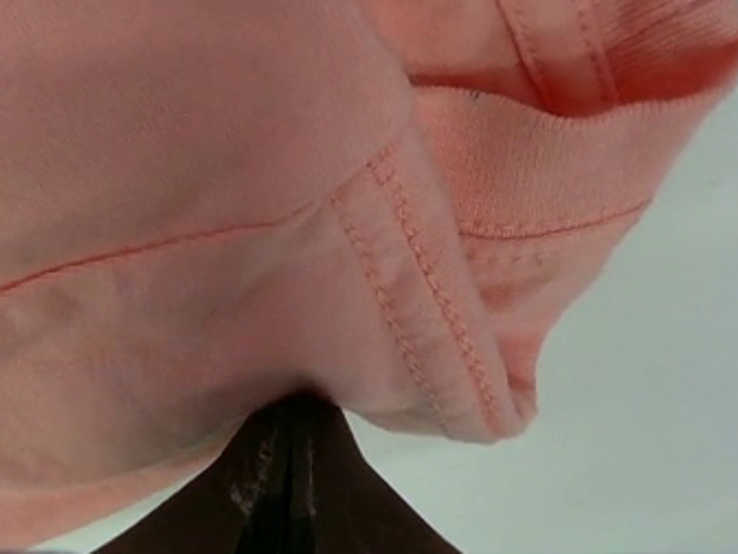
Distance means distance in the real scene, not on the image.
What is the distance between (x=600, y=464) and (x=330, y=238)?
4.29 inches

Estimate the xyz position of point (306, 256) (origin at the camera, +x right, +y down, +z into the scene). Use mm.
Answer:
(-9, -3, 128)

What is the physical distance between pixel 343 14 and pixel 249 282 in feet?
0.138

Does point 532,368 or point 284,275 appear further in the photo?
point 532,368

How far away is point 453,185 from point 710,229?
5.8 cm

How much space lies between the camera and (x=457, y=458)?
0.598ft

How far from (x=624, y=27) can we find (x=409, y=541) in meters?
0.081

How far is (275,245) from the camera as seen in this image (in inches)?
4.97

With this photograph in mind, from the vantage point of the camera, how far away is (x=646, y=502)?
224mm

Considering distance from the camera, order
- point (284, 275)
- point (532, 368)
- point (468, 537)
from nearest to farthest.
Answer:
point (284, 275)
point (532, 368)
point (468, 537)

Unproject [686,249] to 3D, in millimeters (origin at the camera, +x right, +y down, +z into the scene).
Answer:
(58, -5, 162)

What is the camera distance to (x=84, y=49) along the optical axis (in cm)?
10.6

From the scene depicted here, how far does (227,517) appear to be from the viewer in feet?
0.290

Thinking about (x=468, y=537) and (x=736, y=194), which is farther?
(x=468, y=537)

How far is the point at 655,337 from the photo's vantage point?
17.7cm

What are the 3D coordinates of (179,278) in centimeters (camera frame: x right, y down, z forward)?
(-2.8, 0.0, 12.8)

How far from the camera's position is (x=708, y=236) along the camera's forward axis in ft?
0.532

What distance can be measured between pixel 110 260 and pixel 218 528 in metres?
0.053

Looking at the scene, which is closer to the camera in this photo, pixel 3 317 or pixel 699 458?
pixel 3 317

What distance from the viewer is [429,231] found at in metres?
0.128

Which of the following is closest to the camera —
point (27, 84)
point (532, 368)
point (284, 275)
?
point (27, 84)

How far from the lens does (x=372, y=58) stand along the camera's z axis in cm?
11.4
